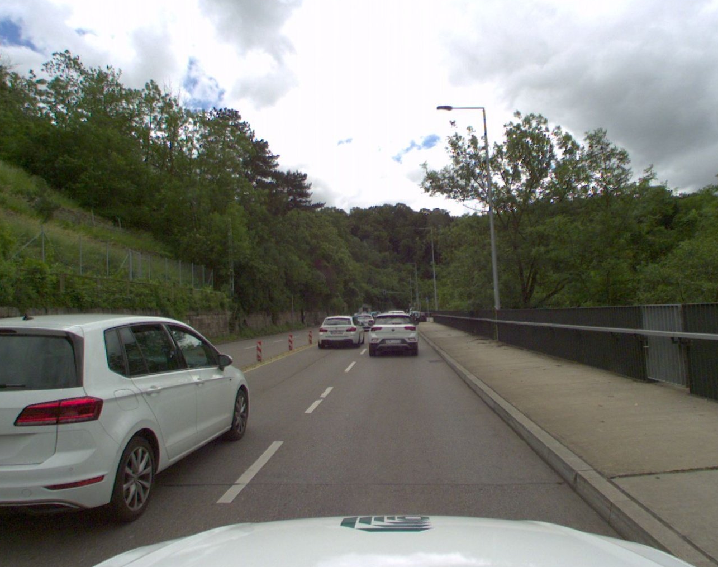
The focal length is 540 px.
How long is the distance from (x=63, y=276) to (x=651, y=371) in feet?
61.7

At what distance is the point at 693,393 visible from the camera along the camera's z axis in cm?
747

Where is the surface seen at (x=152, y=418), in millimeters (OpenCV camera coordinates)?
(-1664, 1081, 4381)

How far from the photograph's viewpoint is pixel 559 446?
215 inches

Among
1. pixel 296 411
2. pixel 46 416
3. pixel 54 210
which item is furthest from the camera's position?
pixel 54 210

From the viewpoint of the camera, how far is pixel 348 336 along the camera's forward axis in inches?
899

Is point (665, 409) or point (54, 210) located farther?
point (54, 210)

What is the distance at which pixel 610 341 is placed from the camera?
10.4 metres

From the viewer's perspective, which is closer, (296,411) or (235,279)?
(296,411)

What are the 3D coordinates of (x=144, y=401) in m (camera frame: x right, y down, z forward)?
(-1.69, 0.93, 4.31)

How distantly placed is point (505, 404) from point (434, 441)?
6.30 ft

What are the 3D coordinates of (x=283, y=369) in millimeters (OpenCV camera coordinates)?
(-2144, 2443, 15393)

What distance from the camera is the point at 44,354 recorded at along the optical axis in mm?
3453

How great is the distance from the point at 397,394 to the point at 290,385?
2603 mm

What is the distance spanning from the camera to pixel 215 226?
42.3 m

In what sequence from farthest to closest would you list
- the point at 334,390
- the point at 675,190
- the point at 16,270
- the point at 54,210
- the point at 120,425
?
the point at 54,210
the point at 675,190
the point at 16,270
the point at 334,390
the point at 120,425

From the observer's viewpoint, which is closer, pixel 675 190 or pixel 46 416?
pixel 46 416

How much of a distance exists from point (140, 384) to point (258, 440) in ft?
8.66

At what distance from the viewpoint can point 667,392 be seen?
25.8 feet

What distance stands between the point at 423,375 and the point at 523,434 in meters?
6.89

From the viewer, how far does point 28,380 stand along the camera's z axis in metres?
3.20

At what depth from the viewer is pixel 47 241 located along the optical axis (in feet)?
77.1

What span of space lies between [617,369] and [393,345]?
9.07 m
